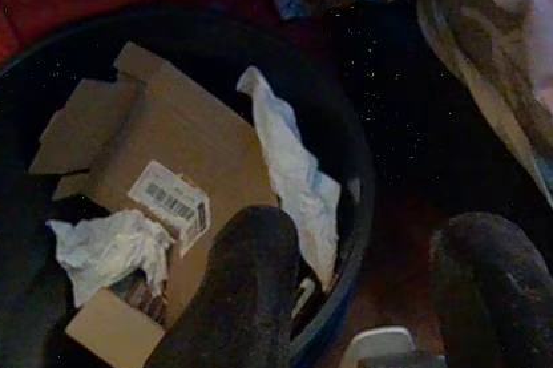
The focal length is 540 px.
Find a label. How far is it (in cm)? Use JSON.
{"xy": [178, 201], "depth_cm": 45.4}
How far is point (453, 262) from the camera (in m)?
0.089
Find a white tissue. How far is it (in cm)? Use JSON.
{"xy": [99, 250], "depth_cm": 44.9}
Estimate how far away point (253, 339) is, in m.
0.065
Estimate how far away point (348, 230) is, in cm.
33.5
